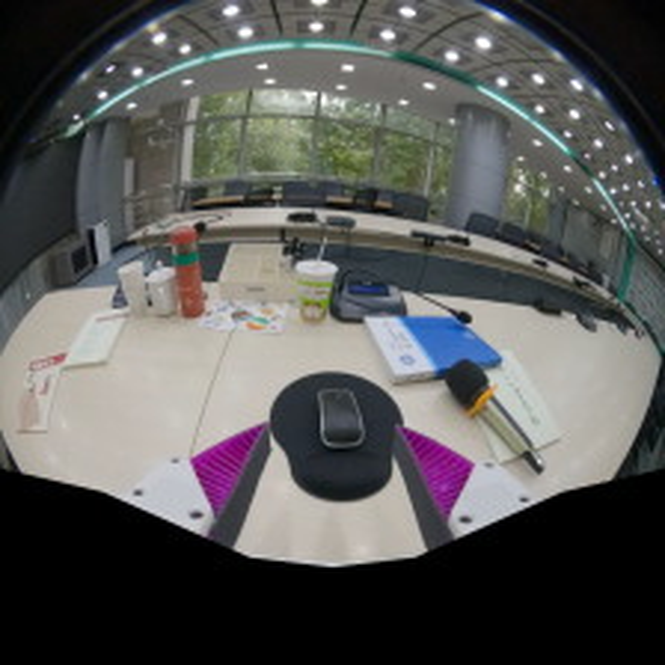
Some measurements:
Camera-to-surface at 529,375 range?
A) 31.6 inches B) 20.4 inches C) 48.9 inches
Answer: B
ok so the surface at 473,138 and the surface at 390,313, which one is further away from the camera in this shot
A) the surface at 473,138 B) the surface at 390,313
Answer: A
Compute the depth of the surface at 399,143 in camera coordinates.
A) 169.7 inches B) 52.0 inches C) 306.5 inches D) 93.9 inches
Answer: A
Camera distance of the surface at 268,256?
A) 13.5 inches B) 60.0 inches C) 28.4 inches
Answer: C
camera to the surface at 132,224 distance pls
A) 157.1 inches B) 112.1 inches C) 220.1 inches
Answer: A
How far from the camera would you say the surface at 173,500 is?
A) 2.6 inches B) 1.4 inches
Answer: A
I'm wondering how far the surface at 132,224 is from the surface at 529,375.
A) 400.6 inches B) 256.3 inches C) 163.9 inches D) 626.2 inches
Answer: B
